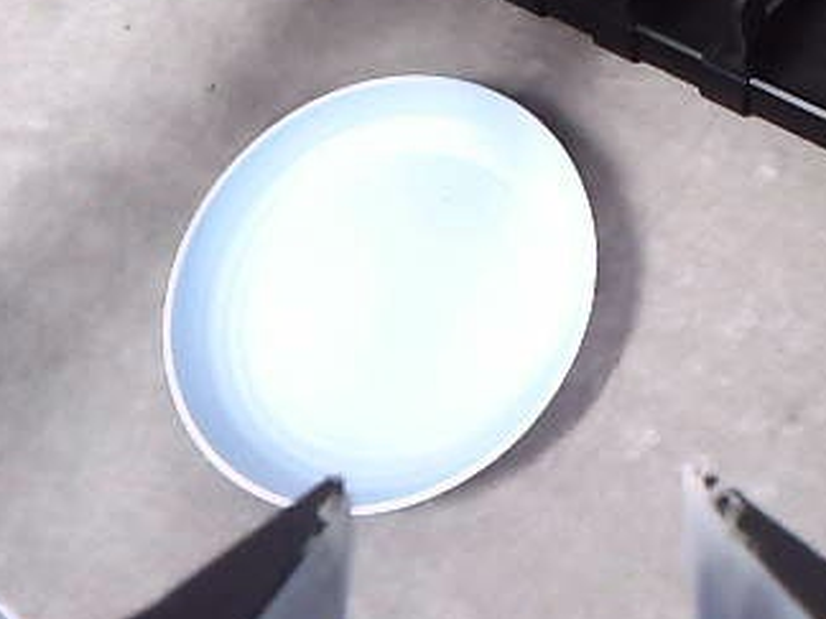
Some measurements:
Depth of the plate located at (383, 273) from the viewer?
The depth is 51.6 centimetres.
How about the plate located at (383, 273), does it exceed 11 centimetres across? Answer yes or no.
yes
